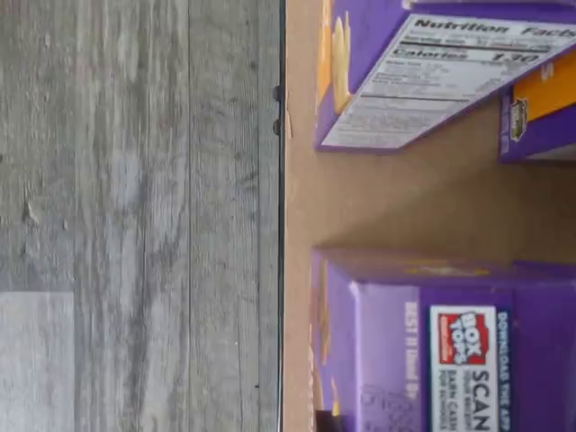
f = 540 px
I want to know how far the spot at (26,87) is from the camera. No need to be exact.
About 364 millimetres
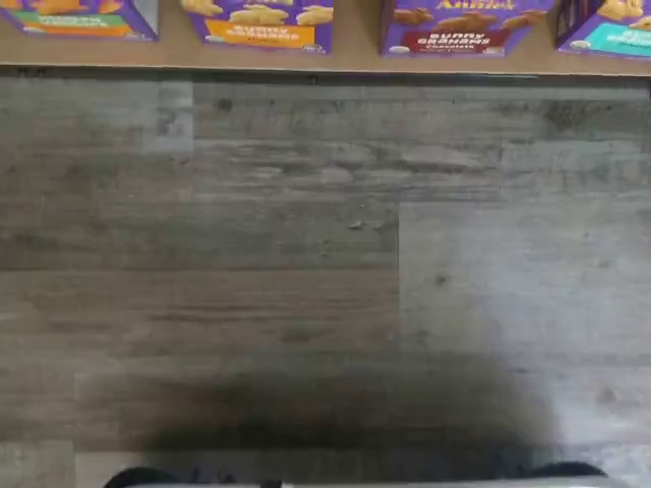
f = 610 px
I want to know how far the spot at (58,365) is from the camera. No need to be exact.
About 732 millimetres
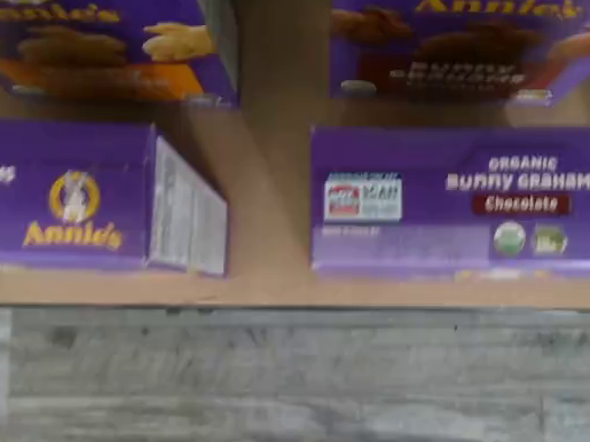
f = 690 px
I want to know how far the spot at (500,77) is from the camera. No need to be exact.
About 374 millimetres
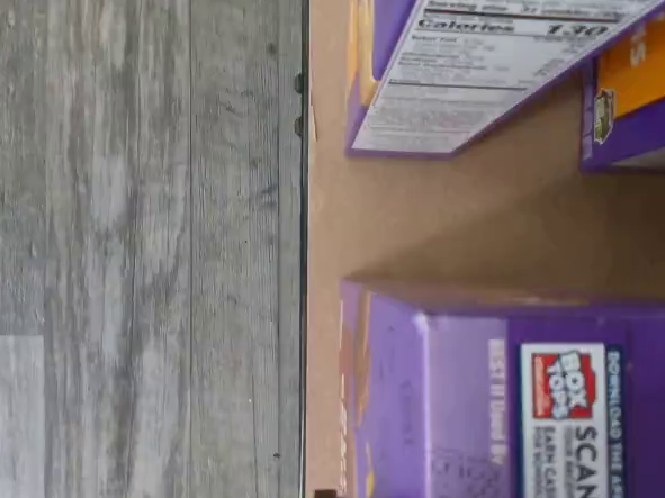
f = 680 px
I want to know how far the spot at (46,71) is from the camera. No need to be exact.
About 365 millimetres
